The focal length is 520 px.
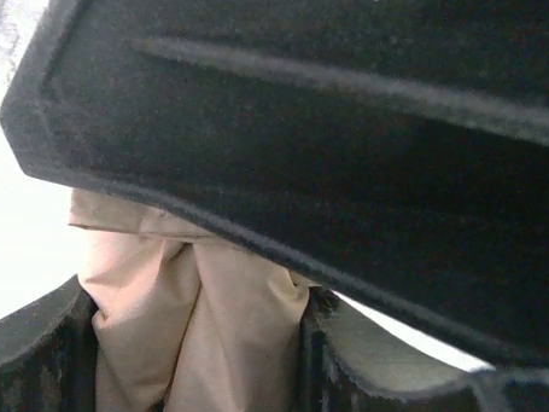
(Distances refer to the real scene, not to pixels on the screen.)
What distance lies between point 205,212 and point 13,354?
33 millimetres

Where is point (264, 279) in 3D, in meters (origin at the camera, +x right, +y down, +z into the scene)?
(-0.002, 0.012, 0.088)

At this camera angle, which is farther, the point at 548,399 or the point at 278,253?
the point at 278,253

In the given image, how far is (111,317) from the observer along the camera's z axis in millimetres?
85

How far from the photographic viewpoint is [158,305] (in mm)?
83

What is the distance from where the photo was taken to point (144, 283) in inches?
3.34

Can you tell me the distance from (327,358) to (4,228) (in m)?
0.099

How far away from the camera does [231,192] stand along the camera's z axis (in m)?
0.060

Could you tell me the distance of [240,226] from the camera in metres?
0.060

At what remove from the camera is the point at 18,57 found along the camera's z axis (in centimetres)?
12.0

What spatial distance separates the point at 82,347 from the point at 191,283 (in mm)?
20

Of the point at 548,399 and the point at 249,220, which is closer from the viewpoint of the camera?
the point at 548,399

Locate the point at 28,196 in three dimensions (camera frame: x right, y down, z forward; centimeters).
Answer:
(-6.5, -0.3, 13.2)

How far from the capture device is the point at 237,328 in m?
0.085

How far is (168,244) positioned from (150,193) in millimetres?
25

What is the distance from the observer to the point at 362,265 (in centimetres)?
5.5

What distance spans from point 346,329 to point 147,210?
38mm

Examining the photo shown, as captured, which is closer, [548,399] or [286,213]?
[548,399]

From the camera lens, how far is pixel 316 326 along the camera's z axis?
0.289 feet

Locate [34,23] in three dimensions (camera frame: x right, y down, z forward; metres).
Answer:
(-0.057, -0.043, 0.118)
